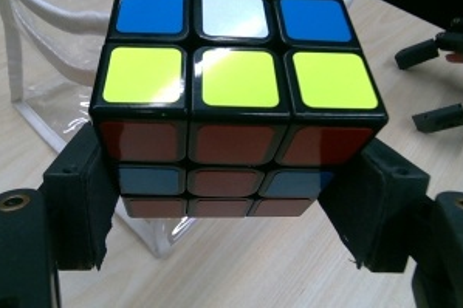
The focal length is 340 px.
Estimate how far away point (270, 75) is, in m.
0.068
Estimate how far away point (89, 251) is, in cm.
7.1
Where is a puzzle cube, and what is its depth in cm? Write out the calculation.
Pixel: (237, 109)
Edges: (95, 84), (373, 84)
Size in pixels = 373 - 95 = 278 px
Real size ~ 5.6 cm
Depth = focal length * real size / size in pixels = 340 * 5.6 / 278 = 6.8 cm
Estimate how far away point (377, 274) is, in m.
0.247
